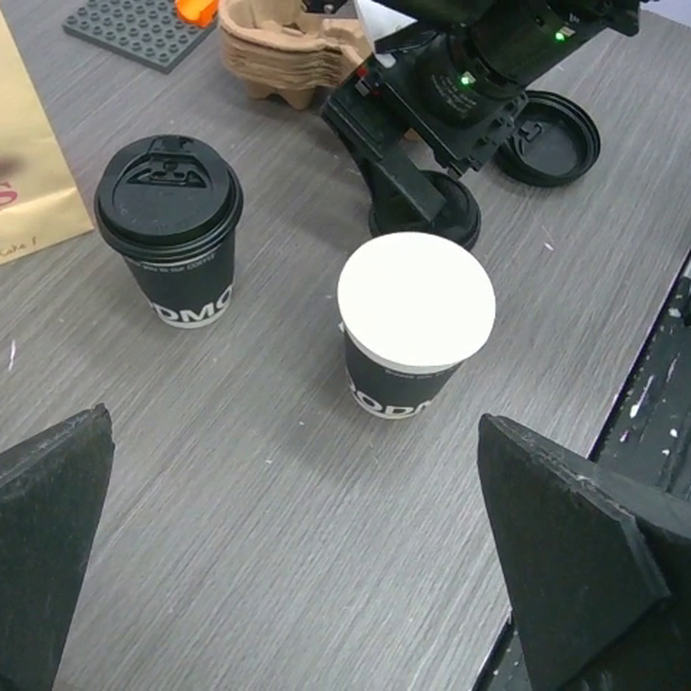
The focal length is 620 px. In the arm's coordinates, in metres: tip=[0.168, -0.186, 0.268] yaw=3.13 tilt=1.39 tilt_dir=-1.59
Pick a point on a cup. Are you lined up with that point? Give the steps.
Cup: at (416, 291)
Where the gripper would land if lowered vertically: (296, 592)
Offset right in the picture ≈ 0.066 m
Offset up in the picture ≈ 0.142 m
Picture right, in the arm's axes = (cos(yaw), sin(yaw)) = (cos(3.13), sin(3.13)) = (-1.000, 0.012)
Picture up, in the arm's axes = (-sin(yaw), cos(yaw)) = (-0.012, -1.000)
Move = offset right × picture right + offset up × picture up = 0.066 × (-1.000, 0.012) + 0.142 × (-0.012, -1.000) = (-0.068, -0.141) m
New position = tip + move = (0.168, -0.186) + (-0.068, -0.141) = (0.100, -0.327) m
Length of the move = √((-0.068)² + (-0.141)²) = 0.157 m
Lined up (within 0.02 m)? 0.157 ≥ 0.02, so no
